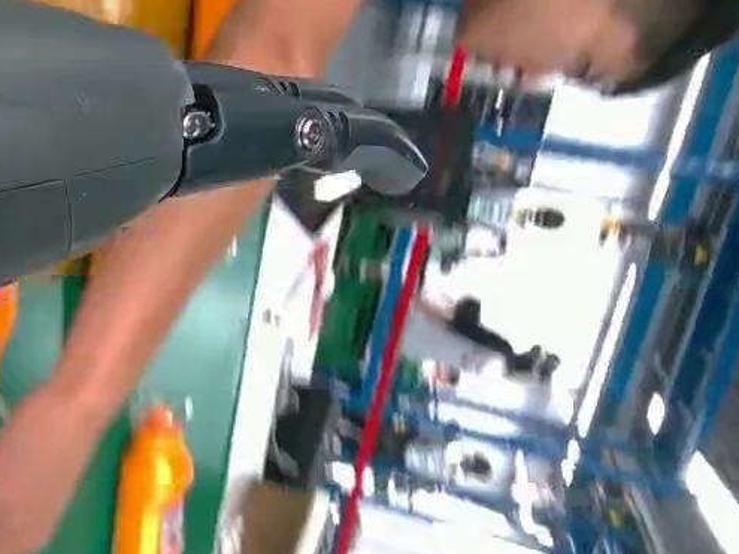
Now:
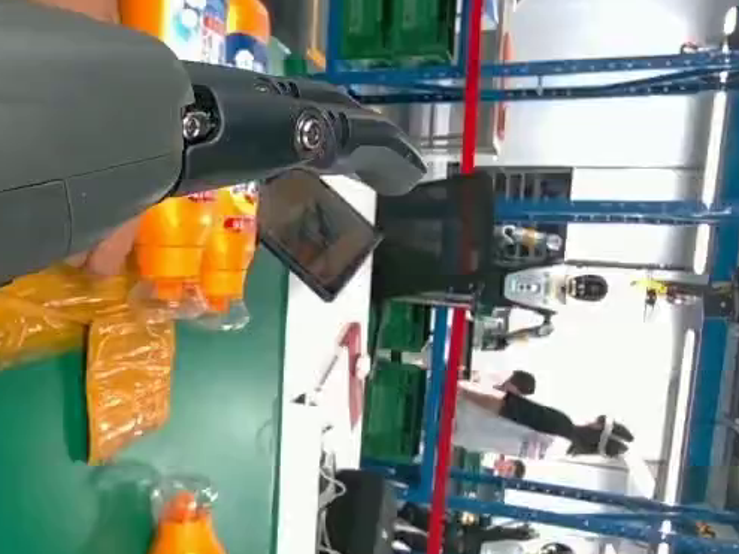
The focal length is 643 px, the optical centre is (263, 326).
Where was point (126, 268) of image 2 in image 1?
hidden
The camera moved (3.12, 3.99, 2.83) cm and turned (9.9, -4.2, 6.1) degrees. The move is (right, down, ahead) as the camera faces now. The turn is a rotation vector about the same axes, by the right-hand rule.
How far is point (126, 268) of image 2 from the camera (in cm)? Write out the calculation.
Same point in image 1: hidden, so can't triangulate
Depth ≈ 52.8 cm
